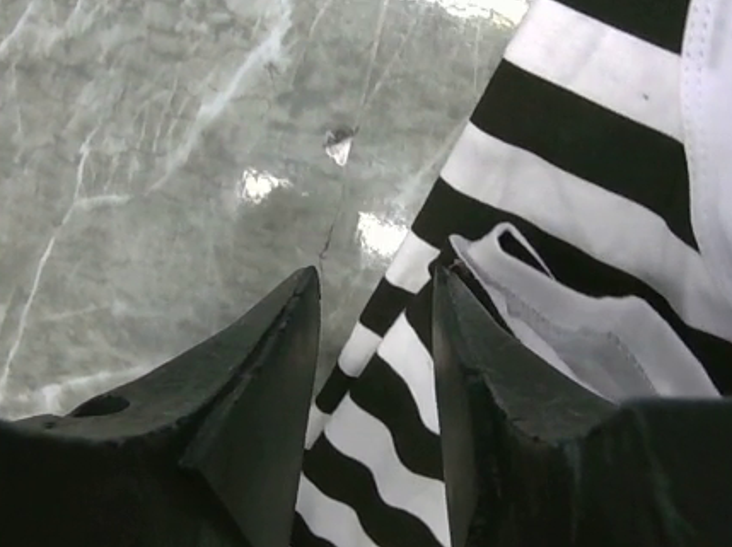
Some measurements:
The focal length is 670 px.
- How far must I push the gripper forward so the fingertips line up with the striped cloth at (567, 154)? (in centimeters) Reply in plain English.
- Still 4.6 centimetres.
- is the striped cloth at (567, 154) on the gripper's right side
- Yes.
